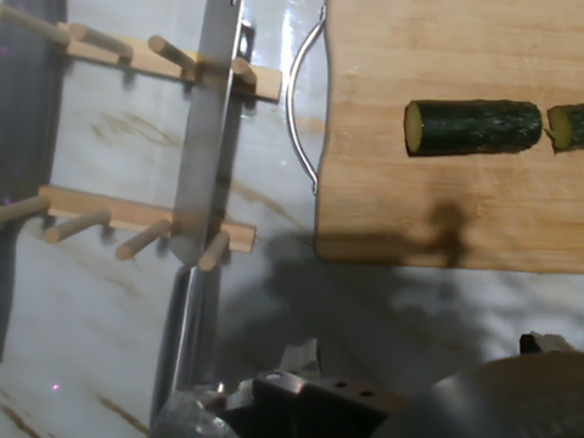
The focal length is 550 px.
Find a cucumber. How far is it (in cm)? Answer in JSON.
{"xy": [451, 127], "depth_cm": 36.4}
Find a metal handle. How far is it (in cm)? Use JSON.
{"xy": [314, 34], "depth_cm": 39.4}
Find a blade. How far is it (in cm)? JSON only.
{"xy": [219, 40], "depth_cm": 33.1}
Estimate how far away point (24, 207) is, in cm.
35.2
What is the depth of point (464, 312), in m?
0.438
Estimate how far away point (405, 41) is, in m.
0.388
